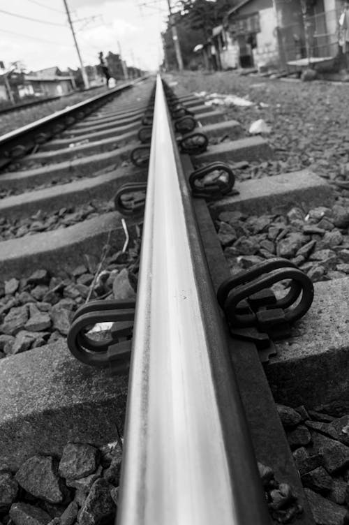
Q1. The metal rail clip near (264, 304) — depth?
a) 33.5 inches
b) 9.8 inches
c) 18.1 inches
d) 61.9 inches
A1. a

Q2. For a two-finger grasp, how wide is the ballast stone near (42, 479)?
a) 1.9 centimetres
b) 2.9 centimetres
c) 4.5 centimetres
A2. c

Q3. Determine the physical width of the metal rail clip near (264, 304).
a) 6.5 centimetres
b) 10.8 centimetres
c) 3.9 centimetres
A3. b

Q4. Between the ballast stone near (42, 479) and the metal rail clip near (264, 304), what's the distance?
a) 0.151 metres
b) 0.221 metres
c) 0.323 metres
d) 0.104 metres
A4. c

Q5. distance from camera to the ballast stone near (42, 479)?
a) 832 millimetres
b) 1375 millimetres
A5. a

